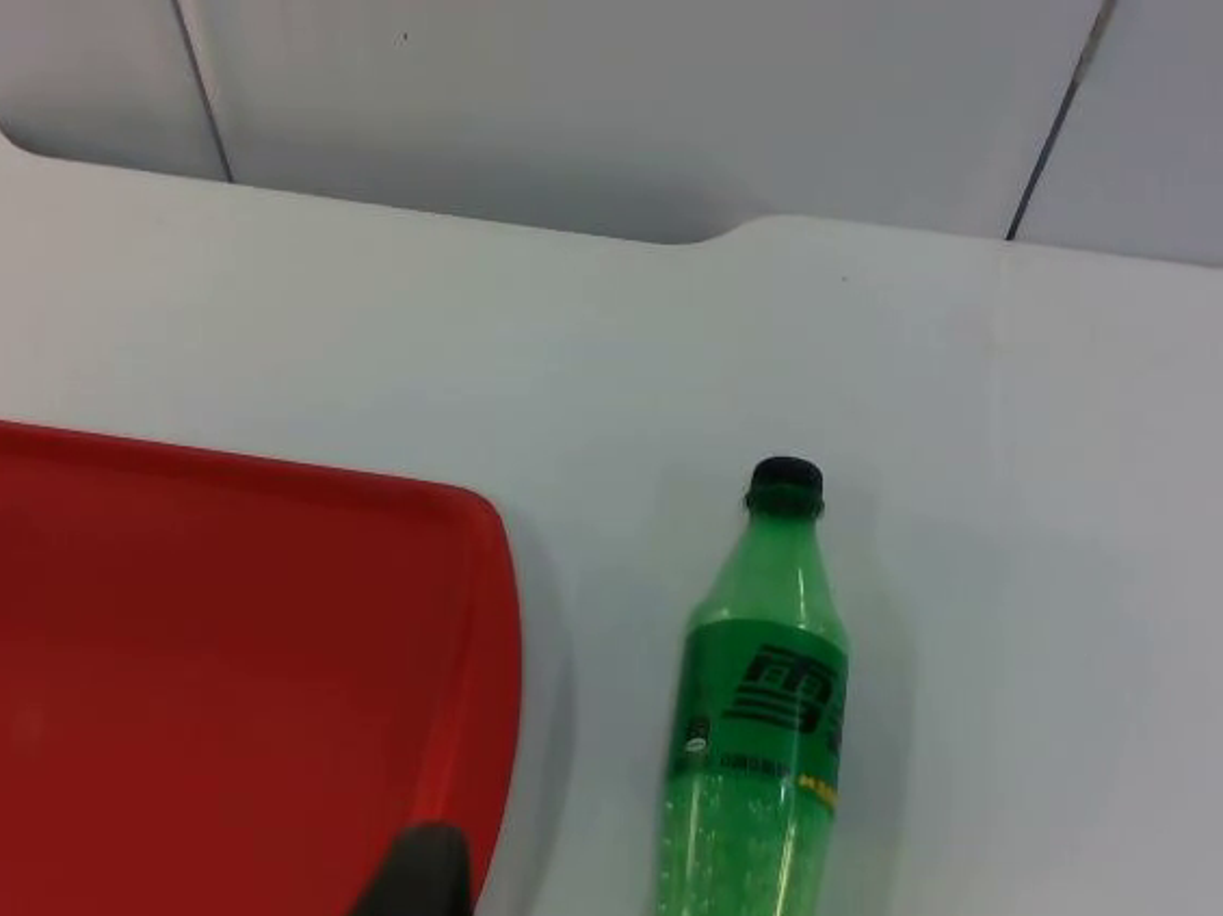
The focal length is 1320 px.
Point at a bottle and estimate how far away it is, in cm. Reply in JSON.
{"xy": [758, 711], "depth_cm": 45.9}
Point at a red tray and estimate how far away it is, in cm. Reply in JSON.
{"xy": [156, 687], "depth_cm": 53.1}
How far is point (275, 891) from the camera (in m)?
0.490
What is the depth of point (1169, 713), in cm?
51.7
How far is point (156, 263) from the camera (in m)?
0.641
